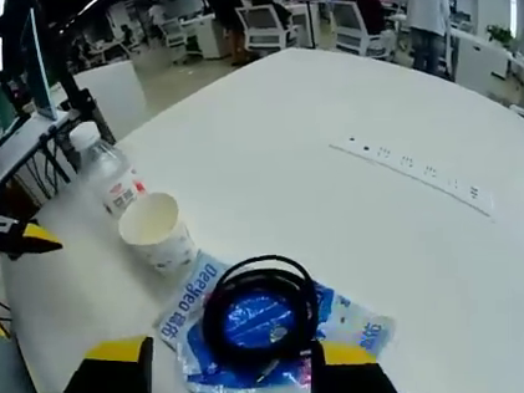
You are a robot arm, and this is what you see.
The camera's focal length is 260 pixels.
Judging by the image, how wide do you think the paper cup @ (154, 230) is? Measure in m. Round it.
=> 0.05 m
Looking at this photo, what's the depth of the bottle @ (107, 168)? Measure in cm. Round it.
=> 25 cm
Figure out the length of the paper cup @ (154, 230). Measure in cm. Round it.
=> 9 cm
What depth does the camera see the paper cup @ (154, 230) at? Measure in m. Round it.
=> 0.28 m
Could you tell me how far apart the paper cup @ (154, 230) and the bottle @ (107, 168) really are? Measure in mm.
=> 85 mm
